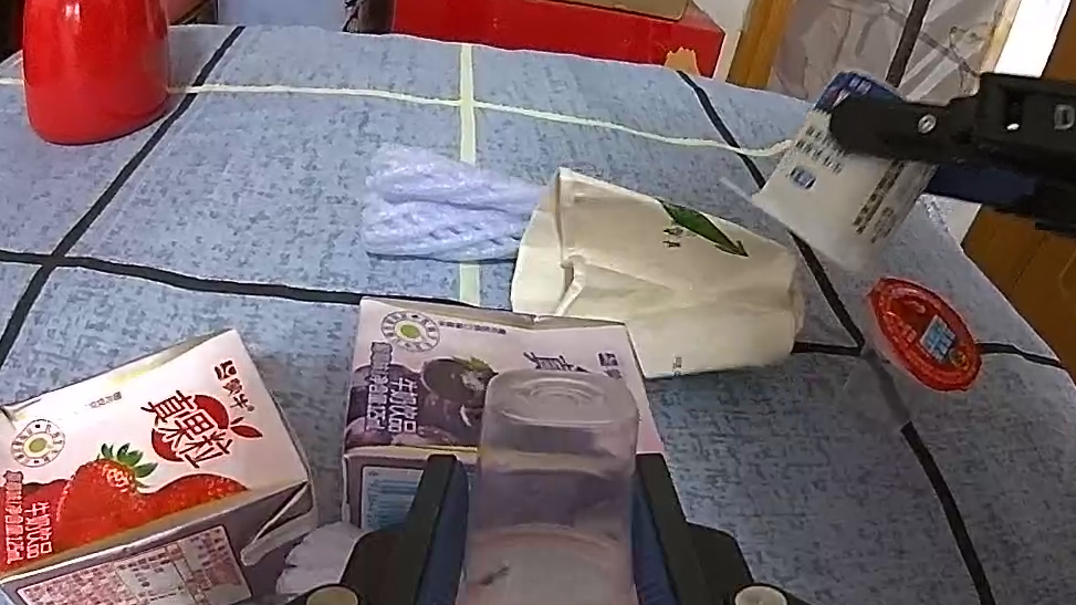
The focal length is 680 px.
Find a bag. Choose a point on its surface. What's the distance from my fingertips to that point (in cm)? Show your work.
Where the fingertips would meet: pixel (548, 472), depth ≈ 13.1 cm
Bag: pixel (656, 275), depth ≈ 20.7 cm
Forward = object depth - fingertip depth = 20.7 - 13.1 = 7.6 cm
Right of the fingertips ≈ 3.3 cm
Down from the fingertips ≈ -4.1 cm
Total distance = √(forward² + right² + down²) = √(7.6² + 3.3² + (-4.1)²) = 9.2 cm
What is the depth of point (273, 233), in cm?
24.2
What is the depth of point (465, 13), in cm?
72.2
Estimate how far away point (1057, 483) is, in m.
0.205
